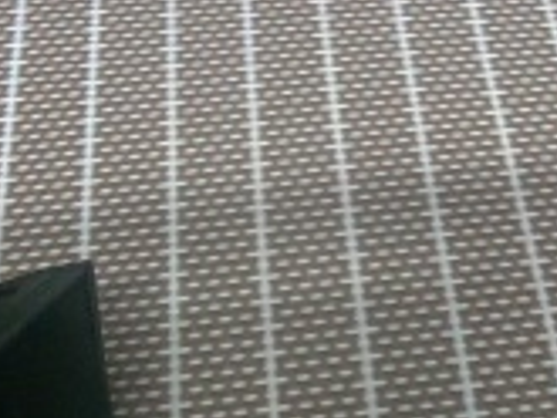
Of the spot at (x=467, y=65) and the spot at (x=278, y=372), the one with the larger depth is the spot at (x=467, y=65).
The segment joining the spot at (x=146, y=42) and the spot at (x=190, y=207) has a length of 1.3 inches.
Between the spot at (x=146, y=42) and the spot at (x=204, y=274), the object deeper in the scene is the spot at (x=146, y=42).
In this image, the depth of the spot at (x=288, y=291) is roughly 4.1 inches.
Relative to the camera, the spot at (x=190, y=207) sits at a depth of 4.4 inches.
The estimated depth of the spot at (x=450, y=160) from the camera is 4.4 inches.
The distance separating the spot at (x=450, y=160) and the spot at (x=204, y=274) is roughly 1.6 inches.
